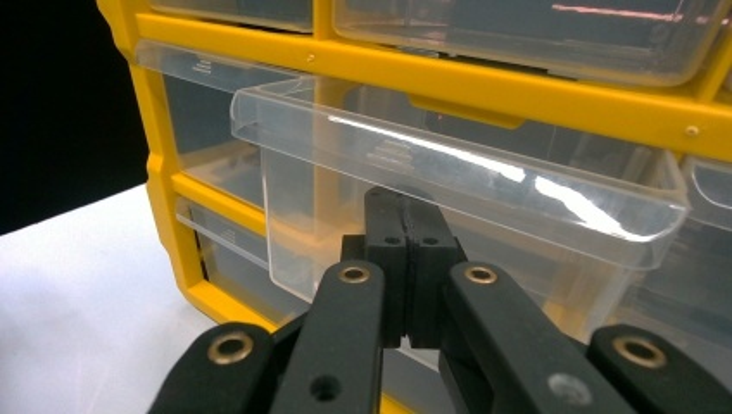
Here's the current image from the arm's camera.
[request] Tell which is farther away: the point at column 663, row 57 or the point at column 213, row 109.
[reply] the point at column 213, row 109
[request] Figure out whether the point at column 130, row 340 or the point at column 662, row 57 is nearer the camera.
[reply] the point at column 662, row 57
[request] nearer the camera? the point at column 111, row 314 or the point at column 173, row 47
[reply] the point at column 173, row 47
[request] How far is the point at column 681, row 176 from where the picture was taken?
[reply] approx. 91 mm
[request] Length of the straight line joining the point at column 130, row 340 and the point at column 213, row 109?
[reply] approx. 191 mm
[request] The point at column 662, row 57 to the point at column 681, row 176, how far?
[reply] approx. 31 mm
